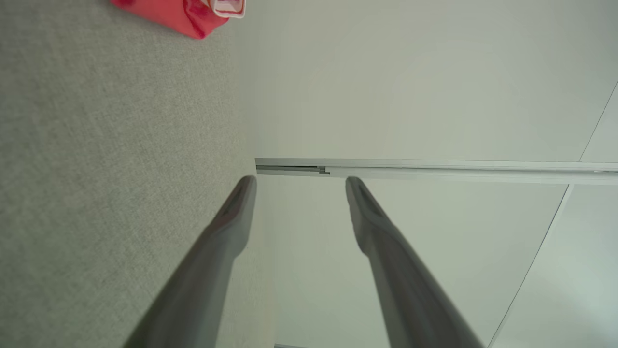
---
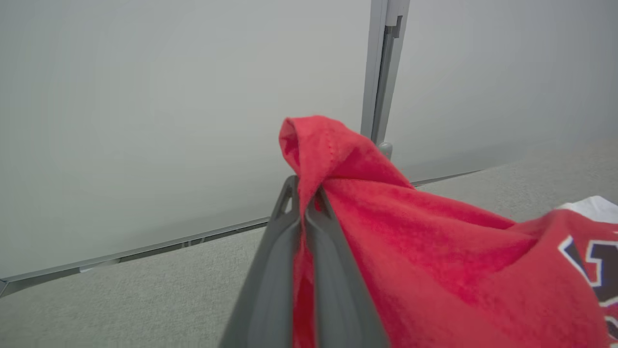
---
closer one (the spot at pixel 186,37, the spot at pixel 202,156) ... the spot at pixel 186,37
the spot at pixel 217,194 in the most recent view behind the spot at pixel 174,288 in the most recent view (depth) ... 31.5 cm
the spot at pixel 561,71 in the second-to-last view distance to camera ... 56.6 cm
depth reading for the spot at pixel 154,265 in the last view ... 25.3 cm
